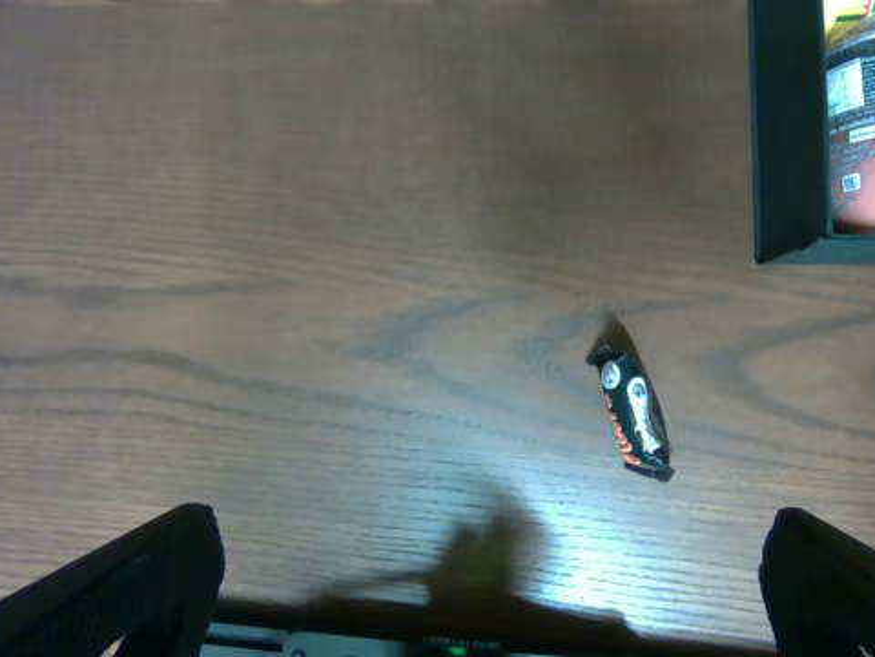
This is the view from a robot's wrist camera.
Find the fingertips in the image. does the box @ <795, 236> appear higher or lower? higher
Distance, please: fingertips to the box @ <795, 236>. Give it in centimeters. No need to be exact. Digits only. 27
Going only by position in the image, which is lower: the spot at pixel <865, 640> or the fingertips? the spot at pixel <865, 640>
